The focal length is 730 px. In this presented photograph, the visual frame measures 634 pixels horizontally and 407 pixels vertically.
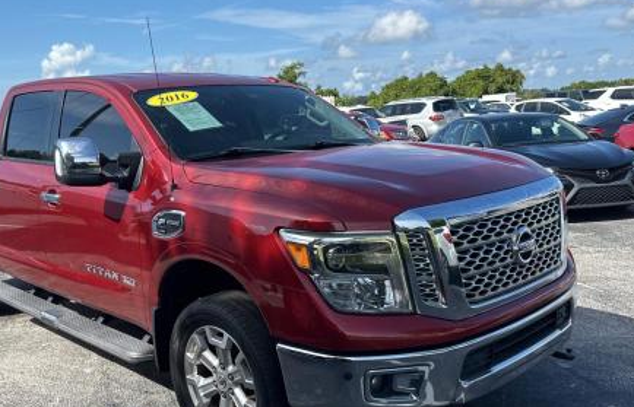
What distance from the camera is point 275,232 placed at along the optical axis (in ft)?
10.1

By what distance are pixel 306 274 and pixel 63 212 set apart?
2.09m

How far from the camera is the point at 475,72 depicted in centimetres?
6533

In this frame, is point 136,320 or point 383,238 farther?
point 136,320

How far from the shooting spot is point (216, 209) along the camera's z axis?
3365 mm

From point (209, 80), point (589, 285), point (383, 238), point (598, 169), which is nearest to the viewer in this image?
point (383, 238)

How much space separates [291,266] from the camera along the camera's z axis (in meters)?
3.02

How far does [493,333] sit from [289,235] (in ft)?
3.23

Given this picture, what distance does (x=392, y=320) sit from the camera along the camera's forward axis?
2978 millimetres

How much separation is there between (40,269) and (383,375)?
2891 millimetres

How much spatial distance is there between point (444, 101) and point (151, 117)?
23.9 meters

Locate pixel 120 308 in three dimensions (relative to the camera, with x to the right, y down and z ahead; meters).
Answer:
(-1.14, 0.61, 4.17)

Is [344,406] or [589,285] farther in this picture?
[589,285]

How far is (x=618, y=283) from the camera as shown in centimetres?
647

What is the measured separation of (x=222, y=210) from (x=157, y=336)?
96cm

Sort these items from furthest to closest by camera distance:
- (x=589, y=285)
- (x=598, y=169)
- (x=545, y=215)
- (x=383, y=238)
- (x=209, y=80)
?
1. (x=598, y=169)
2. (x=589, y=285)
3. (x=209, y=80)
4. (x=545, y=215)
5. (x=383, y=238)

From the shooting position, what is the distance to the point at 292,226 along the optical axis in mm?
3044

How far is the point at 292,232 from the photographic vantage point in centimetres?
304

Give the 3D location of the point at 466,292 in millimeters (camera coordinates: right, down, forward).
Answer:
(642, 383, 3153)

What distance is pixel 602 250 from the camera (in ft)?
25.9

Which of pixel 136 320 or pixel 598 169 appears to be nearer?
pixel 136 320

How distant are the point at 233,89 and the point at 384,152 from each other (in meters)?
1.23

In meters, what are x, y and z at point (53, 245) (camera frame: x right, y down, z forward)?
(-1.69, 0.27, 4.63)
